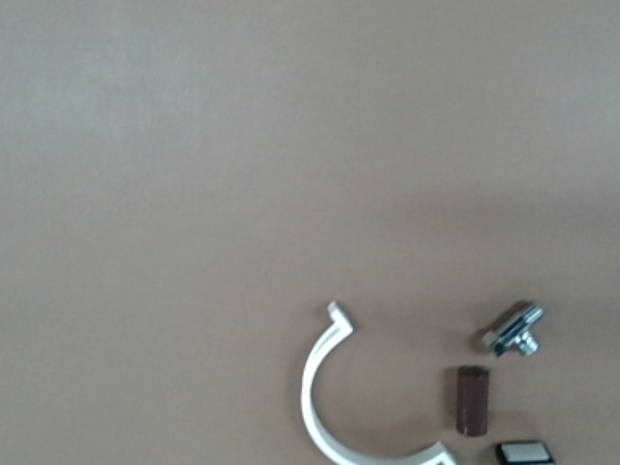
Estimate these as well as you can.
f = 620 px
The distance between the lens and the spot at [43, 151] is 21.3 inches.
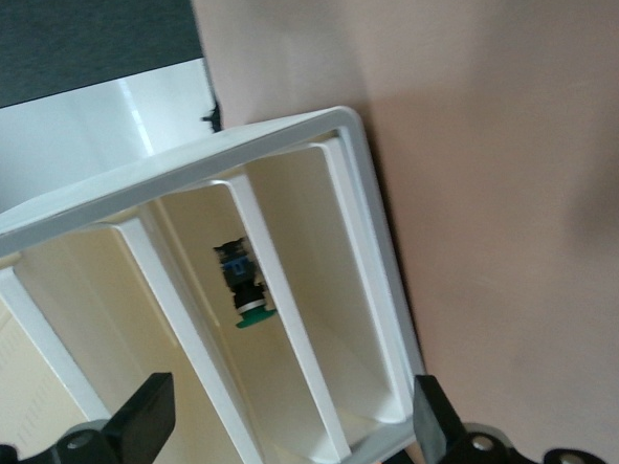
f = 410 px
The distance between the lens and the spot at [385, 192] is 11.3 inches.
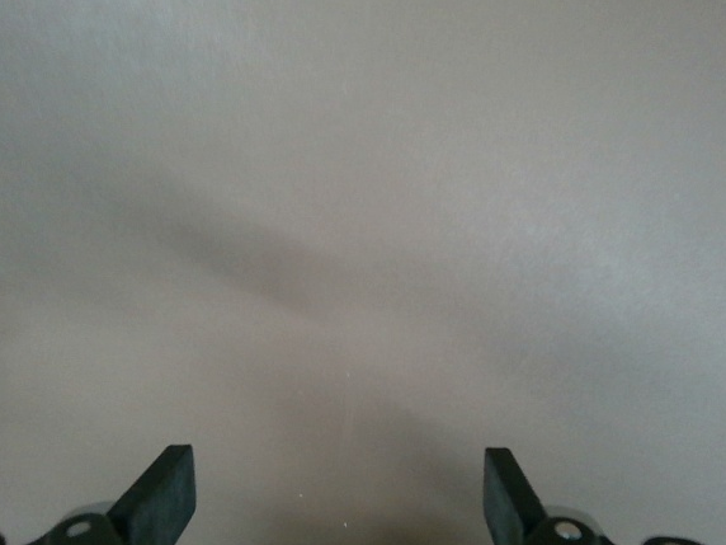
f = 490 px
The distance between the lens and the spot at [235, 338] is 10.9 inches.
